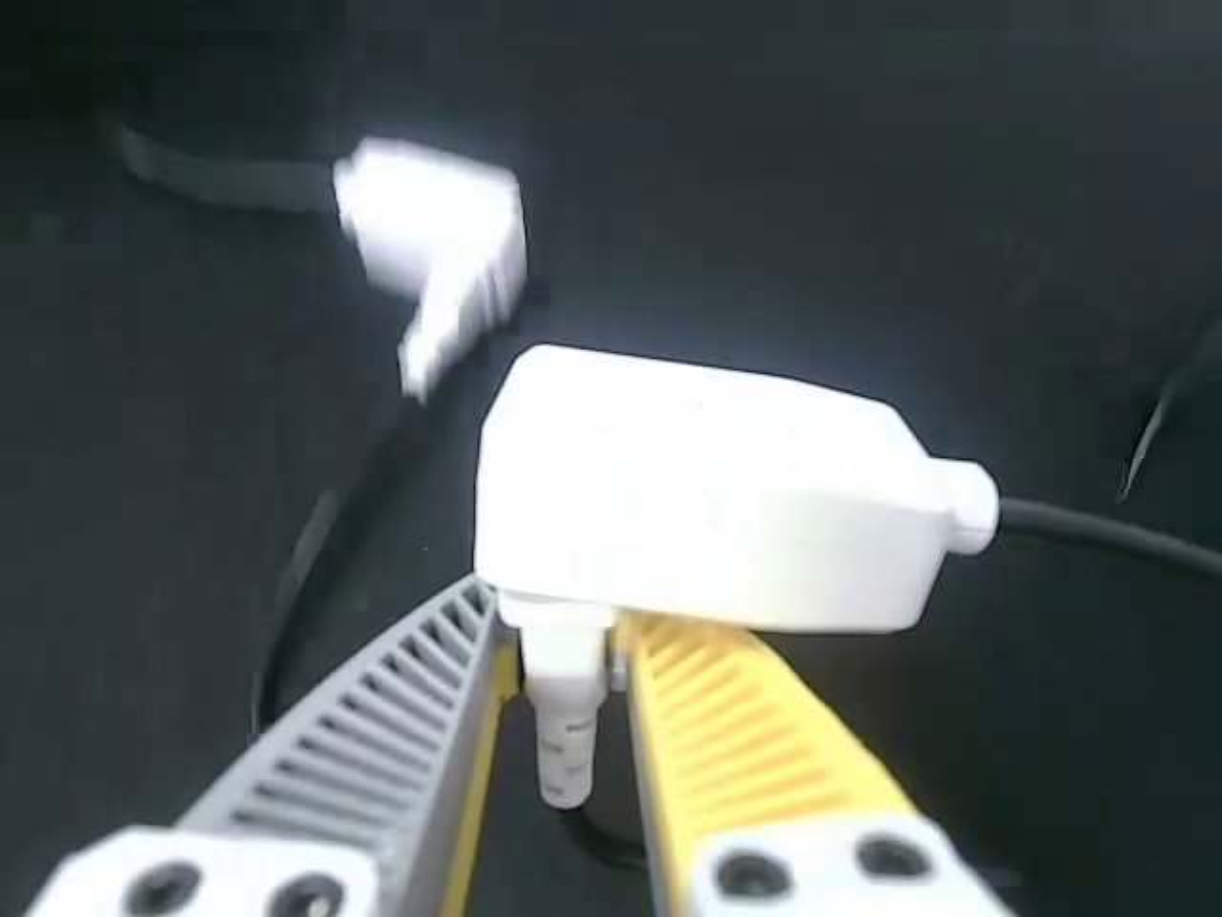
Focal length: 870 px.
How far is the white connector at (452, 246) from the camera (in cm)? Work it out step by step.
True size ≈ 5.2 cm
Edges: (368, 278), (522, 221)
Size in the image = √((522 - 368)² + (278 - 221)²) = 164 px
Depth = focal length × true size / size in the image = 870 × 5.2 / 164 = 27.6 cm
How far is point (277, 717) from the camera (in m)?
0.218
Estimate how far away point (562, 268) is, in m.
0.292
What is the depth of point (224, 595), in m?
0.231
